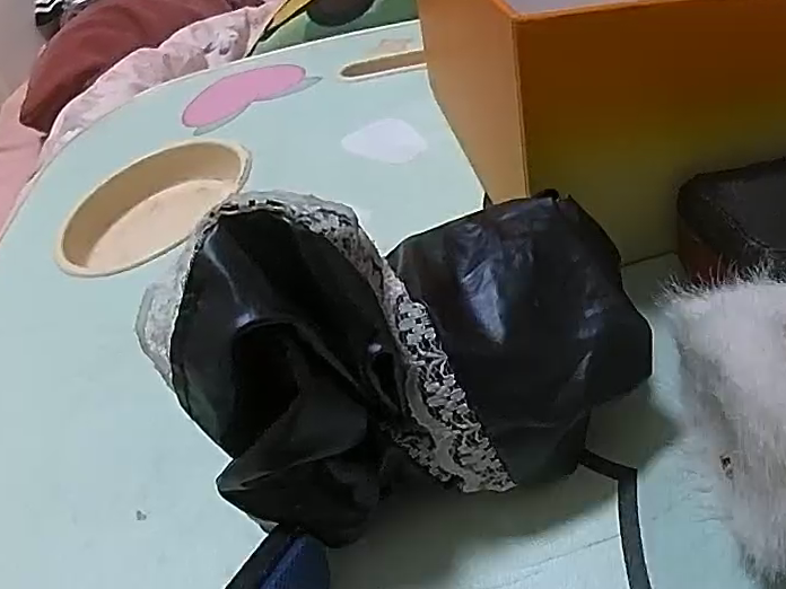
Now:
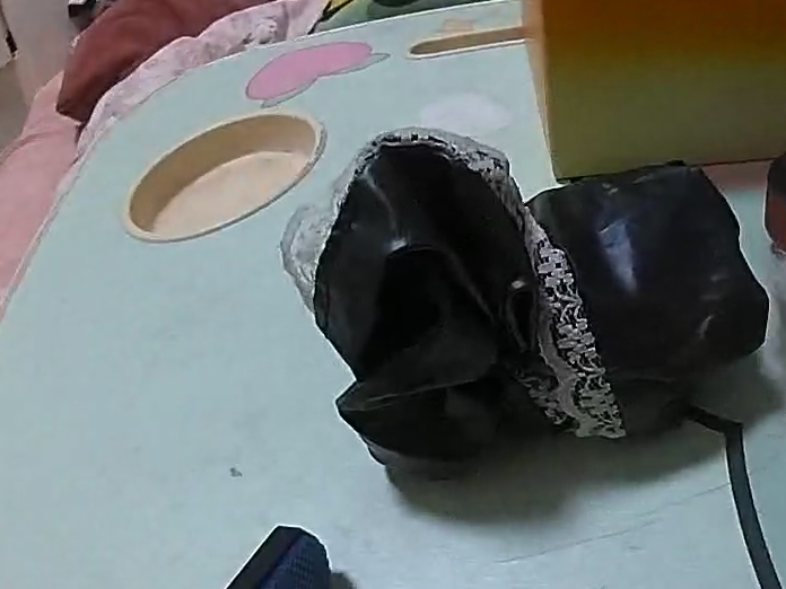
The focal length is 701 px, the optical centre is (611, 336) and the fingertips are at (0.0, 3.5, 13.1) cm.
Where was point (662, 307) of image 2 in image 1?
[534, 352]
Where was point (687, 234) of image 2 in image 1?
[555, 272]
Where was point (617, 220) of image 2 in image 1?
[481, 264]
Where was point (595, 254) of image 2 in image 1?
[459, 303]
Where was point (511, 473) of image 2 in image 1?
[402, 532]
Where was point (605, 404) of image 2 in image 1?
[486, 459]
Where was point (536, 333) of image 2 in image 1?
[405, 394]
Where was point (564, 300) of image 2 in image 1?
[427, 357]
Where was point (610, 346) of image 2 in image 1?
[483, 399]
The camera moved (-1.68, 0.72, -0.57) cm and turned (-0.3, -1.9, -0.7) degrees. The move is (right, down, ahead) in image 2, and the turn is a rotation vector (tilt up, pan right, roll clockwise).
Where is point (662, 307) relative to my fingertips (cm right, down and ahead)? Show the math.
Match in image 1: (534, 352)
Lens distortion: small
With the camera's turn undone = (534, 352) rotated by (0.3, 1.9, 0.7) degrees = (557, 347)
Parallax in x = 557 - 662 = -105 px
Pixels from centre = 557 - 611 = -54 px
Depth = (focal length × move right - pixels from centre × move ahead) / parallax = (701 × (-1.68) - (-54) × (-0.57)) / (-105) = (-1177.68 - 30.78) / (-105) = -1208.46 / (-105) = 11.5 cm
Right of the camera = (x - centre x) × depth / focal length = (662 - 611) × 11.5 / 701 = 0.8 cm
Down from the camera = (y - centre y) × depth / focal length = (307 - 336) × 11.5 / 701 = -0.5 cm
Offset = (right, down, depth) - fingertips = (0.8, -0.5, 11.5) - (0.0, 3.5, 13.1) = (0.8, -4.0, -1.6) cm
Between the fingers? no
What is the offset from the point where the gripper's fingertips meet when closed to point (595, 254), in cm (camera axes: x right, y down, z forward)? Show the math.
Match in image 1: (459, 303)
Lens distortion: small
With the camera's turn undone = (459, 303) rotated by (0.3, 1.9, 0.7) degrees = (484, 298)
Parallax in x = 484 - 595 = -111 px
Pixels from centre = 484 - 611 = -127 px
Depth = (focal length × move right - pixels from centre × move ahead) / parallax = (701 × (-1.68) - (-127) × (-0.57)) / (-111) = (-1177.68 - 72.39) / (-111) = -1250.07 / (-111) = 11.3 cm
Right of the camera = (x - centre x) × depth / focal length = (595 - 611) × 11.3 / 701 = -0.3 cm
Down from the camera = (y - centre y) × depth / focal length = (254 - 336) × 11.3 / 701 = -1.3 cm
Offset = (right, down, depth) - fingertips = (-0.3, -1.3, 11.3) - (0.0, 3.5, 13.1) = (-0.3, -4.8, -1.8) cm
Between the fingers? no
